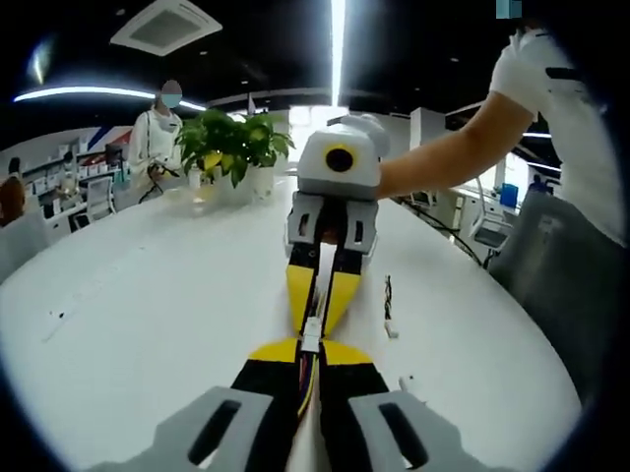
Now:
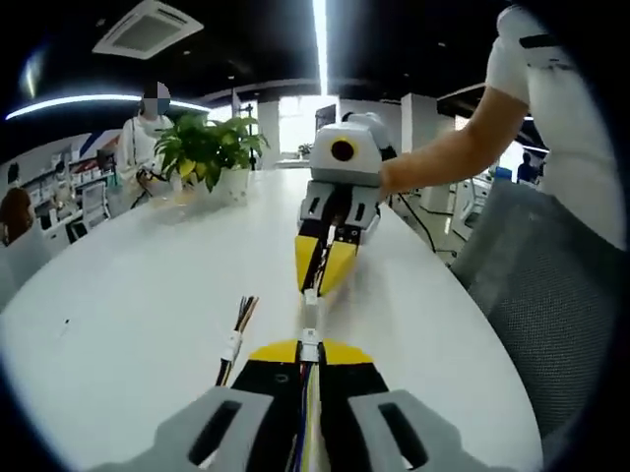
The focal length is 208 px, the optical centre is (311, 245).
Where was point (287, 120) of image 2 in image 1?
[298, 130]
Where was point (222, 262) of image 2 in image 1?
[263, 259]
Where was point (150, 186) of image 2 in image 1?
[161, 181]
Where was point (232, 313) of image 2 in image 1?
hidden
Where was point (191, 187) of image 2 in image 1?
[211, 182]
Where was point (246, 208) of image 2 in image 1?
[271, 208]
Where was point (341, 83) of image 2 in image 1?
[352, 94]
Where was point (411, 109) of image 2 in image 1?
[420, 124]
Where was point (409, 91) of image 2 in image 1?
[418, 106]
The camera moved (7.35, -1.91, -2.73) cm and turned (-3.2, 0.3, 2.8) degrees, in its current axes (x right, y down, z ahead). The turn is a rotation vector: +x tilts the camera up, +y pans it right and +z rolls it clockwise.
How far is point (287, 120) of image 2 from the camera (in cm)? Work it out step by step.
Same point in image 1: (298, 130)
Lens distortion: too large to triangulate
Estimated depth: about 475.5 cm
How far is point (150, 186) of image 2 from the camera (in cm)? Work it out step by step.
Same point in image 1: (161, 181)
Lens distortion: too large to triangulate
Estimated depth: about 94.5 cm
